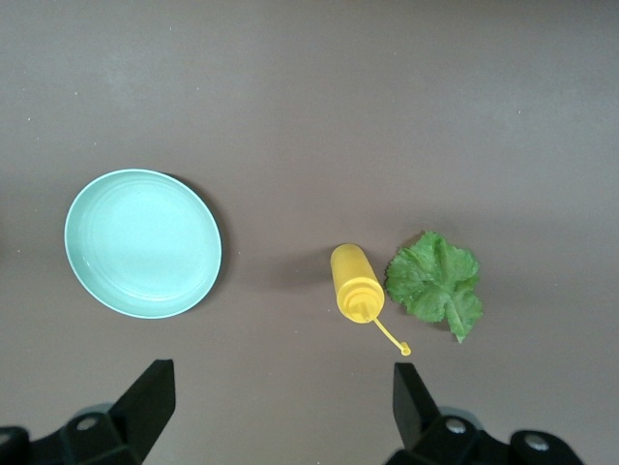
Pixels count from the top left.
Only counting the approach direction, the green lettuce leaf is forward of the fingertip plane by 0.338 meters.
Only counting the approach direction, the yellow squeeze bottle is forward of the fingertip plane by 0.208 meters.
Only counting the approach direction, the mint-green plate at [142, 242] is forward of the fingertip plane by 0.333 meters.
